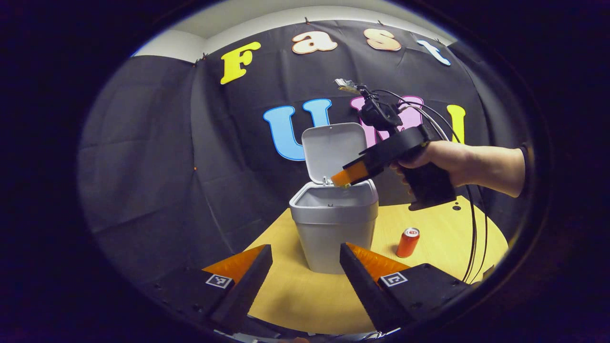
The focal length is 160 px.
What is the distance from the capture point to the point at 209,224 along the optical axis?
0.628 metres

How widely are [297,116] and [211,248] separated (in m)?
0.876

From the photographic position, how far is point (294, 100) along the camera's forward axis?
0.608 m

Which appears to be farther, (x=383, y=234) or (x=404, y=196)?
(x=404, y=196)

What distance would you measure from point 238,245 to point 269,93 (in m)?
0.961

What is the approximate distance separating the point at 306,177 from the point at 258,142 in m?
0.317

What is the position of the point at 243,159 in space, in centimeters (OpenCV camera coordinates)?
(-34.1, -10.2, 79.1)

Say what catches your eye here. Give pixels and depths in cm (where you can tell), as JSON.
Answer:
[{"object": "grey bin", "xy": [333, 228], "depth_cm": 32.4}, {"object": "pop can", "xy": [407, 242], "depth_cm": 35.9}, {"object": "wooden counter", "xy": [443, 247]}]

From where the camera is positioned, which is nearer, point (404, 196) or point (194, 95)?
point (194, 95)

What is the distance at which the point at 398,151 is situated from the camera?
0.501 feet

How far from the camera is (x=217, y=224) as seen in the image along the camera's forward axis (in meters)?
0.667

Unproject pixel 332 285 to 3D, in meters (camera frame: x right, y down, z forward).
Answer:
(0.088, 0.389, 0.352)

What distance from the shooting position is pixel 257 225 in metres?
0.905

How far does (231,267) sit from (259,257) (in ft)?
0.094

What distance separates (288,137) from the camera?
2.239ft

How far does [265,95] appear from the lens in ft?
2.021

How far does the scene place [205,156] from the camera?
2.053 ft

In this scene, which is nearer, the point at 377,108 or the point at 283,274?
the point at 377,108
